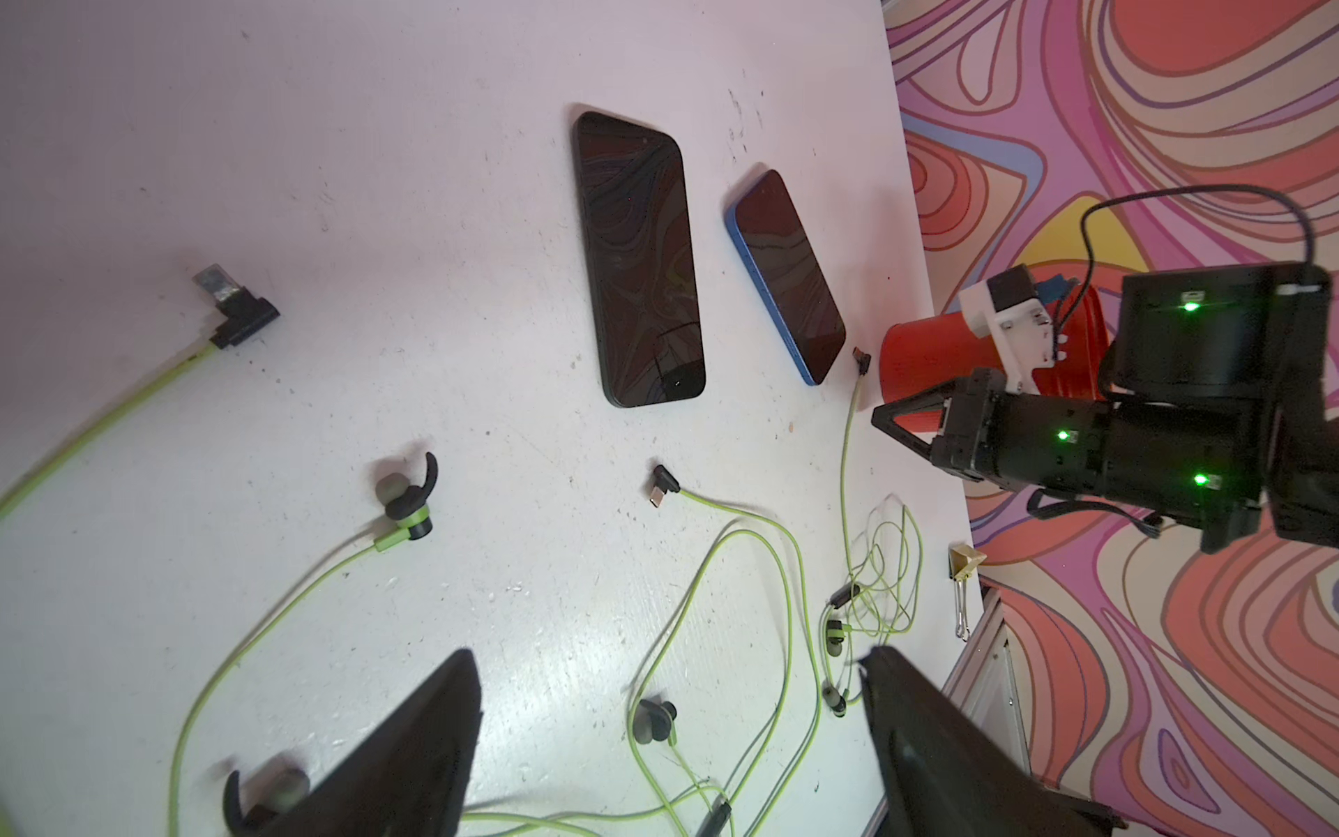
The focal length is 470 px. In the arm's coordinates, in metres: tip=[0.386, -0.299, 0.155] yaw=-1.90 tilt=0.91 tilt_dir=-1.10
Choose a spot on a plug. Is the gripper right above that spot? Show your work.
Plug: pixel (248, 312)
Where the gripper would land: (456, 574)
Error right in the picture ≈ -0.073 m
Error up in the picture ≈ 0.089 m
Picture right, in the arm's axes = (cos(yaw), sin(yaw)) = (cos(-1.90), sin(-1.90)) = (-0.323, -0.946)
Picture up, in the arm's axes = (-sin(yaw), cos(yaw)) = (0.946, -0.323)
Move = error right × picture right + error up × picture up = -0.073 × (-0.323, -0.946) + 0.089 × (0.946, -0.323) = (0.108, 0.040) m
Goal = tip + move = (0.386, -0.299) + (0.108, 0.040) = (0.494, -0.259) m
Distance to move = √(0.108² + 0.040²) = 0.115 m
Lined up (within 0.02 m)? 0.115 ≥ 0.02, so no
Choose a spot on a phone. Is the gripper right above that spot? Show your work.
Phone: pixel (630, 161)
Where the gripper would land: (456, 574)
Error right in the picture ≈ 0.078 m
Error up in the picture ≈ 0.204 m
Picture right, in the arm's axes = (cos(yaw), sin(yaw)) = (cos(-1.90), sin(-1.90)) = (-0.323, -0.946)
Picture up, in the arm's axes = (-sin(yaw), cos(yaw)) = (0.946, -0.323)
Move = error right × picture right + error up × picture up = 0.078 × (-0.323, -0.946) + 0.204 × (0.946, -0.323) = (0.168, -0.140) m
Goal = tip + move = (0.386, -0.299) + (0.168, -0.140) = (0.554, -0.439) m
Distance to move = √(0.168² + (-0.140)²) = 0.219 m
Lined up (within 0.02 m)? 0.219 ≥ 0.02, so no
